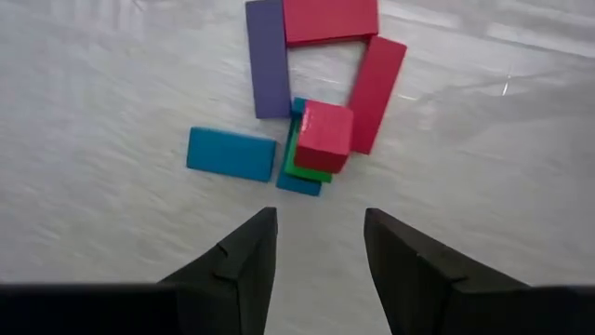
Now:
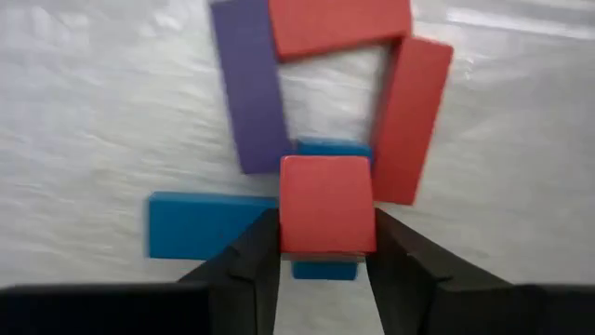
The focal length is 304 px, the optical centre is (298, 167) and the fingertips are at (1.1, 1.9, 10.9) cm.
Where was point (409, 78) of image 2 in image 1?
[372, 63]
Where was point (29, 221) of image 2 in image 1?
[113, 135]
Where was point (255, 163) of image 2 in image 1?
[266, 111]
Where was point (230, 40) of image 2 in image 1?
[257, 28]
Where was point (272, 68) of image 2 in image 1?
[284, 50]
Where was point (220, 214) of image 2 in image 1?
[238, 142]
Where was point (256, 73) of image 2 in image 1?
[271, 52]
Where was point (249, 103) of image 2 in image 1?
[265, 71]
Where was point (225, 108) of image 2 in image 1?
[249, 74]
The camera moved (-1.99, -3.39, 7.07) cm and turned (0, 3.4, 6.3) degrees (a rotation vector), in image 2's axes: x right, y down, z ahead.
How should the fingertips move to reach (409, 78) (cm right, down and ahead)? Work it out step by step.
In image 1: (372, 63)
Lens distortion: small
With the camera's turn undone = (372, 63) rotated by (0, -3.4, -6.3) degrees = (342, 58)
Shift in x = 342 - 409 = -67 px
Pixels from centre = 342 - 298 = 44 px
Depth = (focal length * move right - pixels from centre * move ahead) / shift = (304 * (-1.99) - 44 * 7.07) / (-67) = (-604.96 - 311.08) / (-67) = -916.04 / (-67) = 13.7 cm
Right of the camera = (x - centre x) * depth / focal length = (409 - 298) * 13.7 / 304 = 5.0 cm
Down from the camera = (y - centre y) * depth / focal length = (78 - 167) * 13.7 / 304 = -4.0 cm
Offset = (right, down, depth) - fingertips = (5.0, -4.0, 13.7) - (1.1, 1.9, 10.9) = (3.9, -5.9, 2.8) cm
If I closed now, would that point be between the fingertips? no
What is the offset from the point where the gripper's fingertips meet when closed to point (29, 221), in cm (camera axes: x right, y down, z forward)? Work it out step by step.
In image 1: (113, 135)
Lens distortion: small
With the camera's turn undone = (113, 135) rotated by (0, -3.4, -6.3) degrees = (85, 156)
Shift in y = 156 - 221 = -65 px
Pixels from centre = 156 - 167 = -11 px
Depth = (focal length * move down - pixels from centre * move ahead) / shift = (304 * (-3.39) - (-11) * 7.07) / (-65) = (-1030.56 - (-77.77)) / (-65) = -952.79 / (-65) = 14.7 cm
Right of the camera: about -13.2 cm
Down from the camera: about 2.6 cm
Offset = (right, down, depth) - fingertips = (-13.2, 2.6, 14.7) - (1.1, 1.9, 10.9) = (-14.3, 0.7, 3.8) cm
If I closed now, would that point be between the fingertips? no
